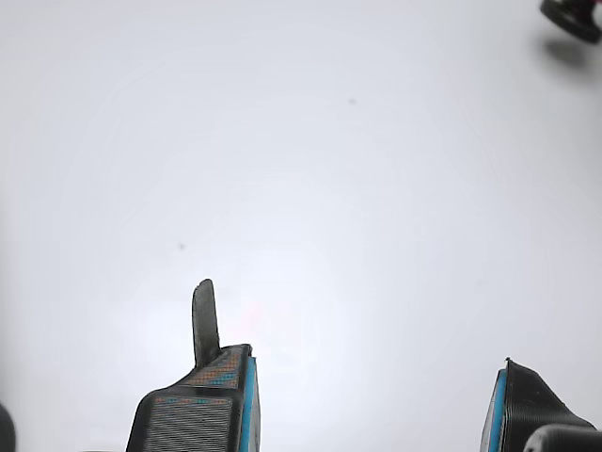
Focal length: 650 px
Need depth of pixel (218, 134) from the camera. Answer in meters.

Approximately 0.332 meters

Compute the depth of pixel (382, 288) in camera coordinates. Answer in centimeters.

Approximately 30.5 centimeters

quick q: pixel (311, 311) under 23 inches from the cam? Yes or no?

Yes

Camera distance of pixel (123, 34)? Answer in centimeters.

Approximately 35.6 centimeters

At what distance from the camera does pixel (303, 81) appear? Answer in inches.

Approximately 13.8 inches

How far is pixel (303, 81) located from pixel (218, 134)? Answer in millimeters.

Approximately 57 millimeters

